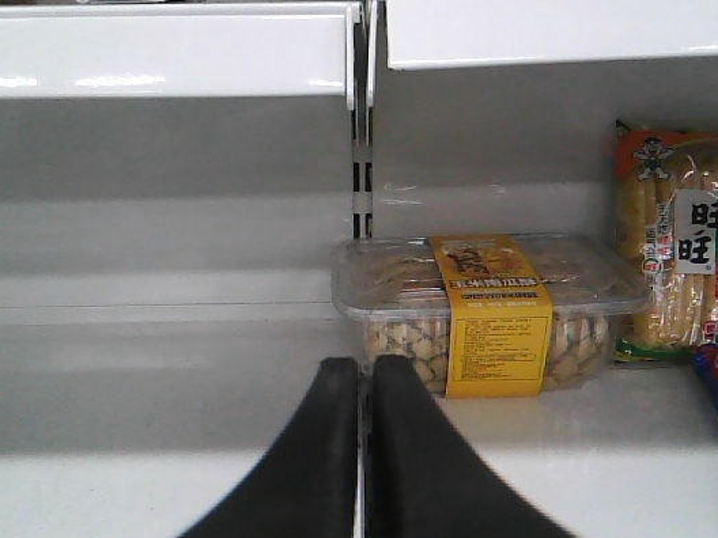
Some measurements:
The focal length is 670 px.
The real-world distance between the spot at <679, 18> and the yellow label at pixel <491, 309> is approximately 28.3 cm.
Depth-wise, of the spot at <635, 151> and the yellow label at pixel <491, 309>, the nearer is the yellow label at pixel <491, 309>.
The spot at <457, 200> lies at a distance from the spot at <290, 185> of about 15.6 cm.
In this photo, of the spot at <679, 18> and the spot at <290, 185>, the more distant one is the spot at <290, 185>.
